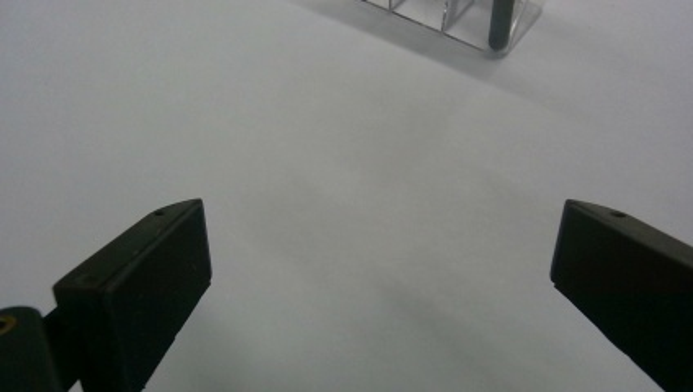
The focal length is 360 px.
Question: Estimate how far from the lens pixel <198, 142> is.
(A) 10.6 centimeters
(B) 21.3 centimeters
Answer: (B) 21.3 centimeters

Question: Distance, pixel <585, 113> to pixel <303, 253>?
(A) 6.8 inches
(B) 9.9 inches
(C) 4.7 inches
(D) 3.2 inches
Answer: (A) 6.8 inches

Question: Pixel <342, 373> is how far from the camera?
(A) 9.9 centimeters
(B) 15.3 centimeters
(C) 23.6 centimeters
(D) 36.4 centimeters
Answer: (B) 15.3 centimeters

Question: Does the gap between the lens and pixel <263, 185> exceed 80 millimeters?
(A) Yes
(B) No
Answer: (A) Yes

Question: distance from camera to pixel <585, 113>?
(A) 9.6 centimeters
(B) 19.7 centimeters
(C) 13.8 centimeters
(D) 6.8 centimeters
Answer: (B) 19.7 centimeters

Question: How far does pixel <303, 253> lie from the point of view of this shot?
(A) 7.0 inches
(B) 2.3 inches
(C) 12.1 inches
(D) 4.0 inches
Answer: (A) 7.0 inches

